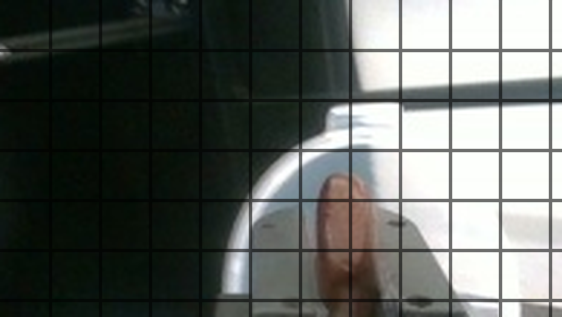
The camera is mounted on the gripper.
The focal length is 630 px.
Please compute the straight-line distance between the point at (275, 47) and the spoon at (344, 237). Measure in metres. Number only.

1.52

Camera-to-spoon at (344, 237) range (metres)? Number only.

0.09

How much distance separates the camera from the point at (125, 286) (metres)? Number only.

1.46

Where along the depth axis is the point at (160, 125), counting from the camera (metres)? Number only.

1.53

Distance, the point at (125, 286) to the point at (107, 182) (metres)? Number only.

0.25

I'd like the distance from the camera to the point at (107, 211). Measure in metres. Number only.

1.43

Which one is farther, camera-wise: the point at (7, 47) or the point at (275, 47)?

point at (275, 47)

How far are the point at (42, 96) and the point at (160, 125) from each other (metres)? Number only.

0.31

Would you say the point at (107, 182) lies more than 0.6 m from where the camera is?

yep

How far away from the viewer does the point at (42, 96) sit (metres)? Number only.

1.30

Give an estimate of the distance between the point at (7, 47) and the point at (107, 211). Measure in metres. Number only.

0.42

